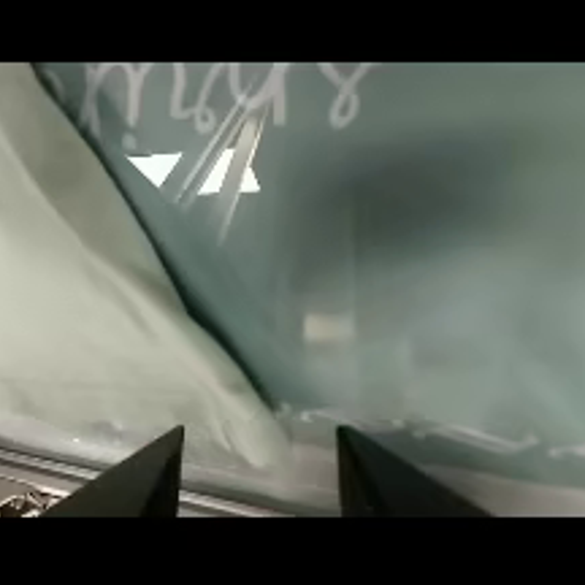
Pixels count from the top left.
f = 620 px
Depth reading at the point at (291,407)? 11.3 inches
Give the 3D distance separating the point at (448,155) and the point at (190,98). 2.7 inches
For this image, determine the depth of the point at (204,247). 8.5 inches
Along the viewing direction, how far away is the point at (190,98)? 6.7 inches
